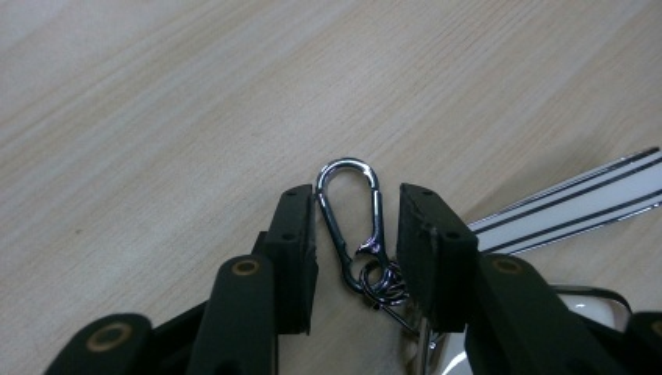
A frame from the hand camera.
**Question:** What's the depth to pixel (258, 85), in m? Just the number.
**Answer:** 0.125

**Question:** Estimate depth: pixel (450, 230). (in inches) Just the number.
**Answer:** 2.9

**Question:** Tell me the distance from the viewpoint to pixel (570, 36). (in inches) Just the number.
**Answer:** 5.5

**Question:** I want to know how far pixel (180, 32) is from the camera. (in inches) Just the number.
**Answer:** 5.0

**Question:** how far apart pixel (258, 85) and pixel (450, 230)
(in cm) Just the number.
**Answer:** 8.7

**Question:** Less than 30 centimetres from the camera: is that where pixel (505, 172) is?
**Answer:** Yes

